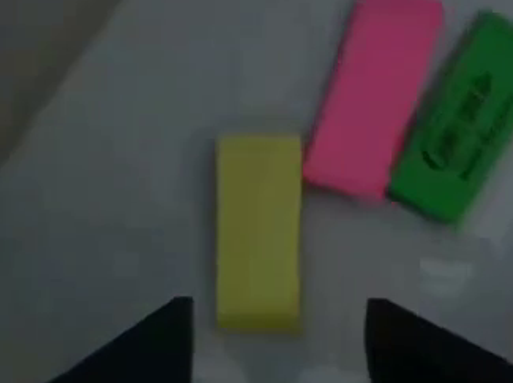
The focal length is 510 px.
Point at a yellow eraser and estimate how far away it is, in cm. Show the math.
Pixel: (259, 232)
Opposite edges: (258, 134), (258, 333)
Apparent size = 333 - 134 = 199 px
True size ≈ 4.8 cm
Distance = focal length × true size / apparent size = 510 × 4.8 / 199 = 12.3 cm
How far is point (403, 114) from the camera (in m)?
0.12
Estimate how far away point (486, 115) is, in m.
0.12
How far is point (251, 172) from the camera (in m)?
0.12
